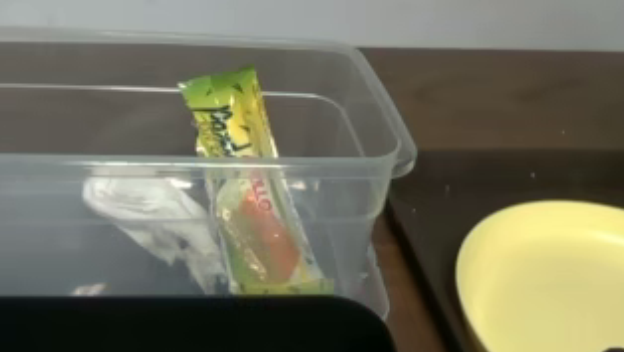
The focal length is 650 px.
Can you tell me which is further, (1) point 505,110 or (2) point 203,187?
(1) point 505,110

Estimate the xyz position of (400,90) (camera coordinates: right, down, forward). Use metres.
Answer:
(0.076, -0.075, 0.569)

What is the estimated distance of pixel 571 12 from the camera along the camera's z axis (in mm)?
668

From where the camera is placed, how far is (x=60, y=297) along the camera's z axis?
0.26 meters

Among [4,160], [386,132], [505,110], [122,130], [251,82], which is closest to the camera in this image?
[4,160]

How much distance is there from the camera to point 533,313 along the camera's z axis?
34.9cm

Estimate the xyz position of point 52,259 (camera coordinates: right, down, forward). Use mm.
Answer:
(-111, 35, 269)

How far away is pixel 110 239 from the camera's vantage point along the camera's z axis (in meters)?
0.27

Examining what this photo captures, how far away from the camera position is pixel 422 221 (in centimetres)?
40.9

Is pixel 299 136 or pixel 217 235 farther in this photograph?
pixel 299 136

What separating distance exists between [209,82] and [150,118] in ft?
0.17

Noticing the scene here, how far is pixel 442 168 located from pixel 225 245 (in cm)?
22.1

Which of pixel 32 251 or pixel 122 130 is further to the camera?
pixel 122 130

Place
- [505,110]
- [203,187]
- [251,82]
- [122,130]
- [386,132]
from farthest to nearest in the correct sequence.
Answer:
[505,110]
[122,130]
[251,82]
[386,132]
[203,187]

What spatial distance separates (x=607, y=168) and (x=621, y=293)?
141 mm

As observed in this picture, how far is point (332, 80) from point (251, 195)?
0.399ft

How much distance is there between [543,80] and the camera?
0.62 meters

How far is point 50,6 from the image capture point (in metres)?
0.55

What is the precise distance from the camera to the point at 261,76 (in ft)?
1.20

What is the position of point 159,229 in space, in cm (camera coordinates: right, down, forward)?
(-6.5, 2.3, 27.0)

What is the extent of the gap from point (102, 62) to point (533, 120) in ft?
1.19

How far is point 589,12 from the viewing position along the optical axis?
0.67 m

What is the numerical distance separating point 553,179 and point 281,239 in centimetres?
26.0
